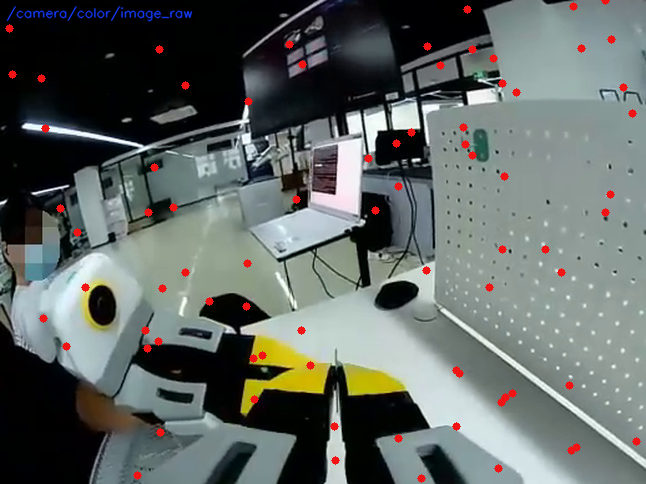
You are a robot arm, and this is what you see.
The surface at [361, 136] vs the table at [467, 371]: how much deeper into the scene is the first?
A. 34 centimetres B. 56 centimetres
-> A.
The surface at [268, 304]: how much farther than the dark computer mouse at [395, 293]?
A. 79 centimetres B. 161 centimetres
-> B.
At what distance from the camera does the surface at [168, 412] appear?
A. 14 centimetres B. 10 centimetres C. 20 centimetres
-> B.
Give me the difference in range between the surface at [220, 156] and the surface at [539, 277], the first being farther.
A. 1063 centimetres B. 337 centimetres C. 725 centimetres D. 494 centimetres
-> D.
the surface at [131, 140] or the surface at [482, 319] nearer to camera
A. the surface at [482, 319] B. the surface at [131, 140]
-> A.
